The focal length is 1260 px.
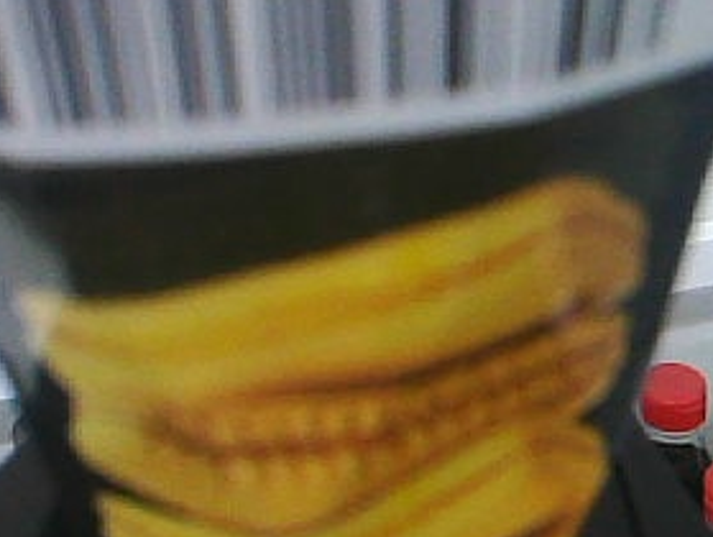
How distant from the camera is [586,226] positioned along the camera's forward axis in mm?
61

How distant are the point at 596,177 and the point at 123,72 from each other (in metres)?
0.023

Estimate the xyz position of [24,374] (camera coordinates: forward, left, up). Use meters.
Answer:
(0.068, 0.018, -0.006)

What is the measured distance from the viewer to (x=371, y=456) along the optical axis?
63 millimetres

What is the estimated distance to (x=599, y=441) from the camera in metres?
0.072

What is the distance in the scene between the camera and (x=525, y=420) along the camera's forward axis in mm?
66

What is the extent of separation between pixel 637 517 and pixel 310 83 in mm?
52

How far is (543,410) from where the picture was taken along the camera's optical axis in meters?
0.066

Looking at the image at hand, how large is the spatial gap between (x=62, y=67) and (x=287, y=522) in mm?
25

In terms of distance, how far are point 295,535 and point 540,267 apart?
1.8 cm

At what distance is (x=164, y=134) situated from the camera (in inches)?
2.15

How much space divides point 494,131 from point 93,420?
0.085 feet

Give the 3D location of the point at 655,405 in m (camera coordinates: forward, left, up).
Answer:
(0.586, -0.137, -0.062)

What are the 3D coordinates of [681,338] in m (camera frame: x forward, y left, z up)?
(0.660, -0.169, -0.036)

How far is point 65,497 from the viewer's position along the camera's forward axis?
2.97 inches

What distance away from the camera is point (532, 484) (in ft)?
0.224

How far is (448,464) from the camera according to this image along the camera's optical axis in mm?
65
